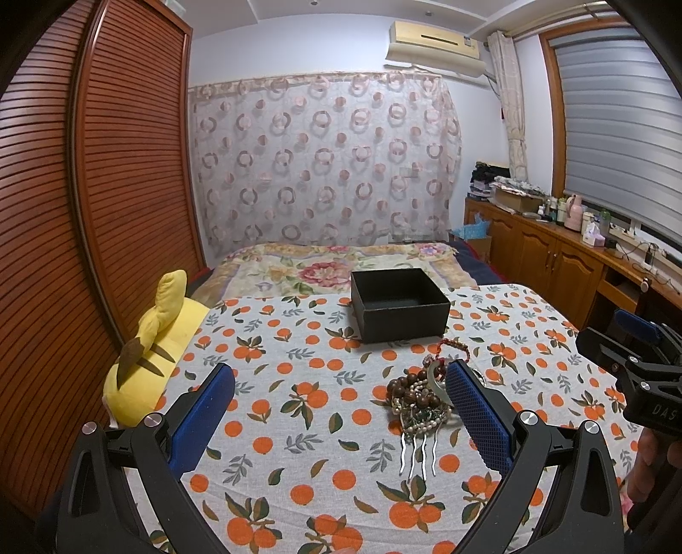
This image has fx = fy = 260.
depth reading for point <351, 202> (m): 2.12
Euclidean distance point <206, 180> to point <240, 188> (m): 0.33
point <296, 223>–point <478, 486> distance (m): 2.18
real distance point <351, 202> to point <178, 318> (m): 1.83
